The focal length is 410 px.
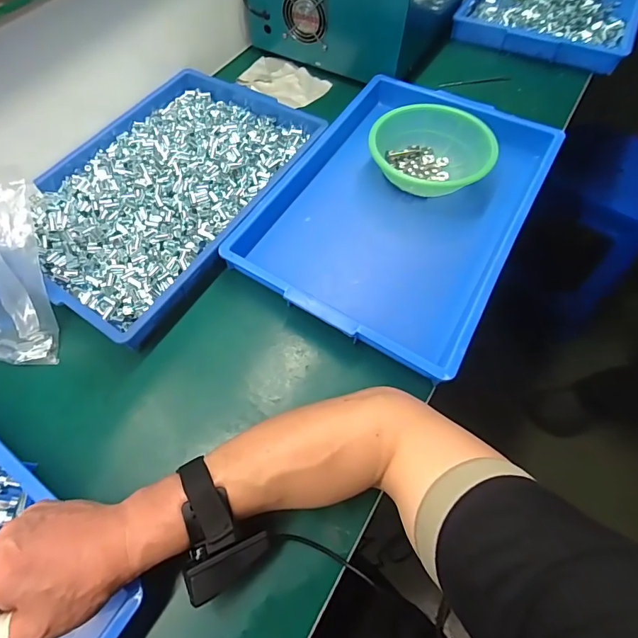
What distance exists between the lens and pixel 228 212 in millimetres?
525

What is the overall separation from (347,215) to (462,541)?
391mm

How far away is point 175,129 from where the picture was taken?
0.580 m

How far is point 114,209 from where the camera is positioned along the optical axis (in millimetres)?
509

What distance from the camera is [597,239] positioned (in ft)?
3.534

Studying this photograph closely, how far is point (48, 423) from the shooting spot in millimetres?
424

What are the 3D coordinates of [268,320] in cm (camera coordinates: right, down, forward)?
(-6.4, -0.1, 49.2)

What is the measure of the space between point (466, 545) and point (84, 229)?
19.97 inches

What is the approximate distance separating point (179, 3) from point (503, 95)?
1.789 ft

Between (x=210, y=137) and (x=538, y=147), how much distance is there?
0.465 m

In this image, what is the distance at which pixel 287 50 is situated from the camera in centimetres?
68.8

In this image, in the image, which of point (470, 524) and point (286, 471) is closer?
point (470, 524)

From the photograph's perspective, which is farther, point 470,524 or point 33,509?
point 33,509

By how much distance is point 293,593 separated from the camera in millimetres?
382

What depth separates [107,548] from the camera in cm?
30.5

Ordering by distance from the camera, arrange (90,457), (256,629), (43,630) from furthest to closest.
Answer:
(90,457), (256,629), (43,630)

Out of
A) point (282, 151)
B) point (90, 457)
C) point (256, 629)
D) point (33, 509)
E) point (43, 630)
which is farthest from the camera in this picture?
point (282, 151)

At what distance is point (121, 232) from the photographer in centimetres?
49.7

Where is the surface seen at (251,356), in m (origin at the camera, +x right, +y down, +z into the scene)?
(-0.081, 0.040, 0.476)

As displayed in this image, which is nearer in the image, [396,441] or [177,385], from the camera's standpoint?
[396,441]

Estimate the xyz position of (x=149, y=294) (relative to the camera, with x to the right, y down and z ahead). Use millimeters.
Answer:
(-199, -30, 461)

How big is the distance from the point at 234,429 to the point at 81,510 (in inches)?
5.88

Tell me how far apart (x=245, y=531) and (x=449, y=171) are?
1.708 feet
